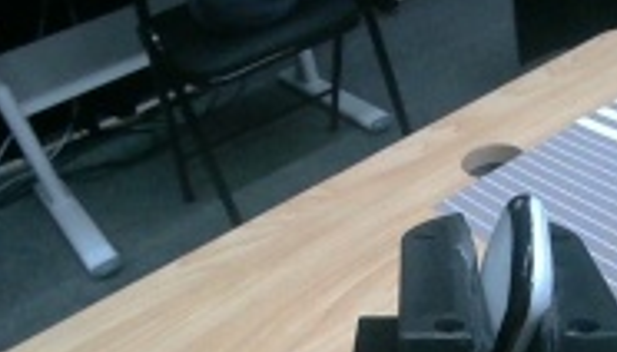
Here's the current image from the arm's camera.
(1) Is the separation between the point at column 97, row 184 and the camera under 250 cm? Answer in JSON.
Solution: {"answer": true}
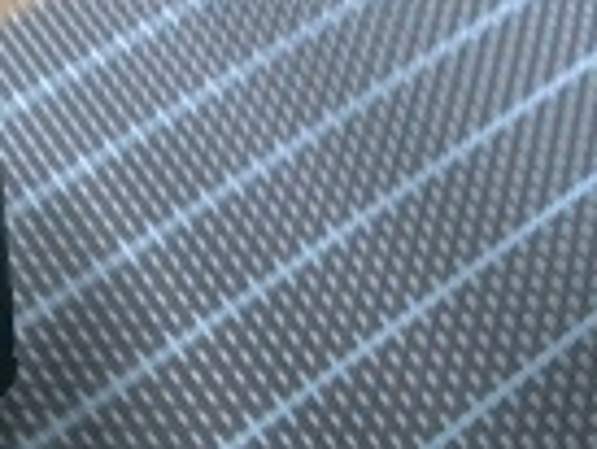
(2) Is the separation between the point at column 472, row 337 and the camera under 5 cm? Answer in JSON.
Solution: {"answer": false}
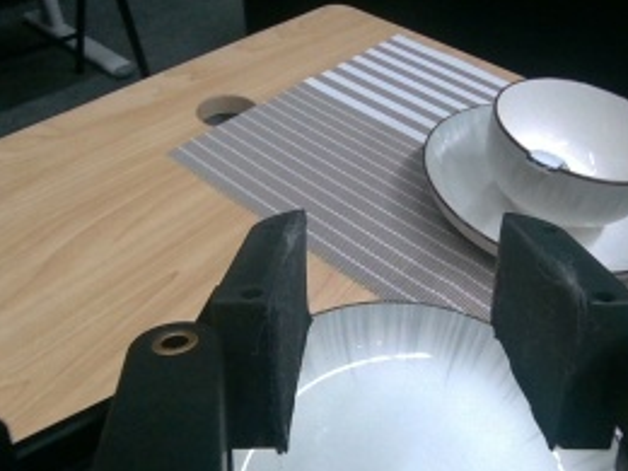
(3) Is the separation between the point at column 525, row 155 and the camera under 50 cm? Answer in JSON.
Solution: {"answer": true}
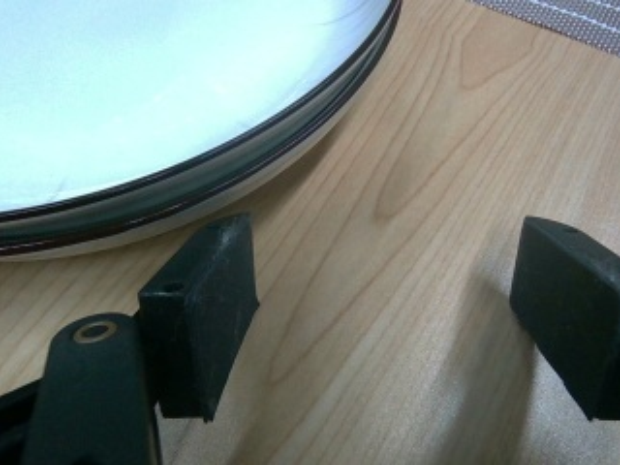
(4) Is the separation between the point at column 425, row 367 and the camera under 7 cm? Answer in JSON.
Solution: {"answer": false}
